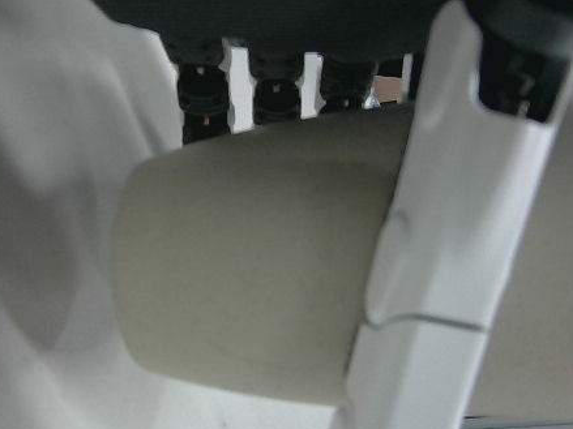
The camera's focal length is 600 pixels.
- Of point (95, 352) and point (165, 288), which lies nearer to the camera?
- point (165, 288)
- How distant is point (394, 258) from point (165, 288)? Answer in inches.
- 2 inches
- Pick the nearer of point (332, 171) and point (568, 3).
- point (568, 3)
